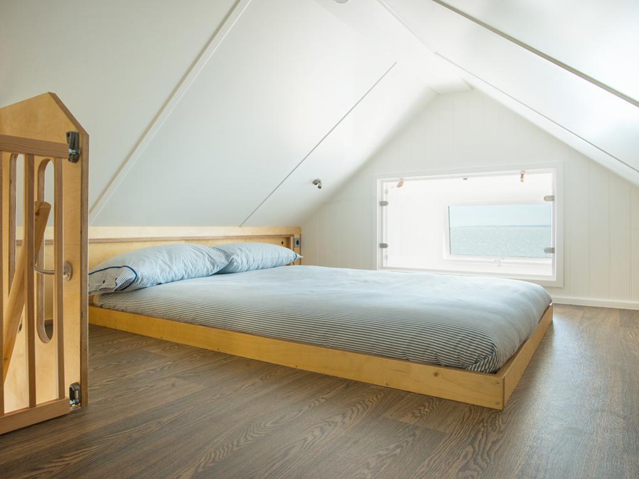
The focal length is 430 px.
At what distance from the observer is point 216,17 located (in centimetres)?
218

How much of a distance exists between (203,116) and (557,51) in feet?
6.57

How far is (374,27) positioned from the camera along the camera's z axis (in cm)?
277

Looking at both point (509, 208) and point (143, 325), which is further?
point (509, 208)

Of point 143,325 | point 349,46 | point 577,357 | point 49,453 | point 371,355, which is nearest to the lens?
point 49,453

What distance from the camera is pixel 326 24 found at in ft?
8.64

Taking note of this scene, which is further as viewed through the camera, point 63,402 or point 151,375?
point 151,375

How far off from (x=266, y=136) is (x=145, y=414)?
88.8 inches

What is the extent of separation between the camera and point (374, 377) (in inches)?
66.2

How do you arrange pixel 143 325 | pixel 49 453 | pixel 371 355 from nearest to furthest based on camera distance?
1. pixel 49 453
2. pixel 371 355
3. pixel 143 325

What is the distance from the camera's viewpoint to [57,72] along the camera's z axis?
1.98 metres

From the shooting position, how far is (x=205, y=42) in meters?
2.28

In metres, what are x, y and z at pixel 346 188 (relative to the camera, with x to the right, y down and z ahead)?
(0.29, -0.56, 4.69)

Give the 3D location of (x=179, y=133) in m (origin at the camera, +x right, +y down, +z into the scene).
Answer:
(-0.86, -0.66, 2.68)

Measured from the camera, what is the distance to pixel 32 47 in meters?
1.84

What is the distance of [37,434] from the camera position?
1287 mm

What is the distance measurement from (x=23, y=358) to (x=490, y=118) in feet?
12.5

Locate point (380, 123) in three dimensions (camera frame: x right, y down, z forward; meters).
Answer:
(0.57, -1.09, 4.00)

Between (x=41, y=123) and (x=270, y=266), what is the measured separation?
2257 mm

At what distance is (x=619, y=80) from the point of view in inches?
47.9

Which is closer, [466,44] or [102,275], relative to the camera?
[466,44]

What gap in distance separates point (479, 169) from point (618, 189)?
109cm

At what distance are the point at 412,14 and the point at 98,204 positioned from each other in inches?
85.9
